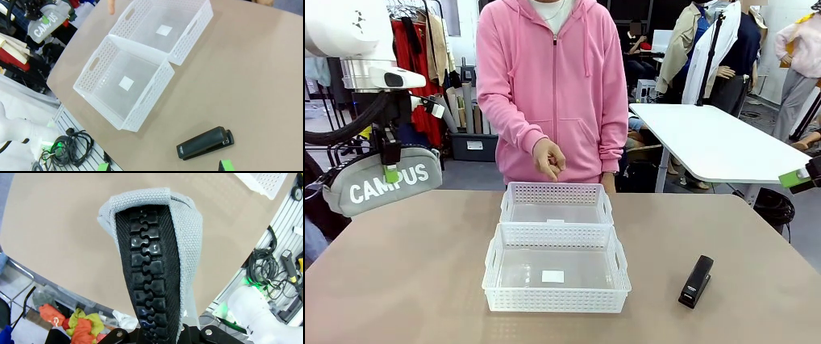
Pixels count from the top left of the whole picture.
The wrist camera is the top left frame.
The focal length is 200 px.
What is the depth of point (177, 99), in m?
0.503
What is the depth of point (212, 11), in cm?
51.6
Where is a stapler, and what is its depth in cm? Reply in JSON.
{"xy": [205, 142], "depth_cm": 38.3}
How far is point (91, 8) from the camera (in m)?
1.846
